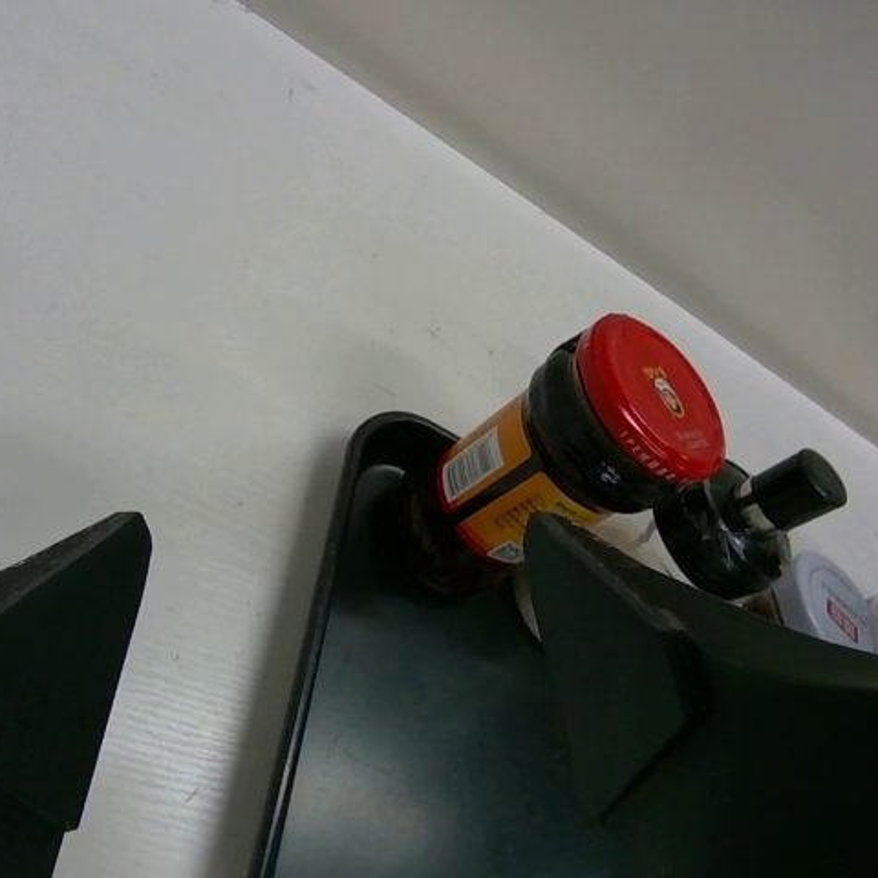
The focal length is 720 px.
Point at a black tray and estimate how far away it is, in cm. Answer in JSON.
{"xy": [425, 763], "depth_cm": 28.2}
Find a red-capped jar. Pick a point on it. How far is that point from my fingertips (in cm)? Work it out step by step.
Where the fingertips would meet: at (333, 528), depth ≈ 14.9 cm
Red-capped jar: at (615, 425), depth ≈ 22.9 cm
Ahead = object depth - fingertip depth = 22.9 - 14.9 = 8.0 cm
Right of the fingertips ≈ 8.8 cm
Down from the fingertips ≈ -2.4 cm
Distance = √(ahead² + right² + down²) = √(8.0² + 8.8² + (-2.4)²) = 12.1 cm
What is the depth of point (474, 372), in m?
0.423
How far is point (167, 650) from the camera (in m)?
0.250
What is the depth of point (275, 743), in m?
0.255
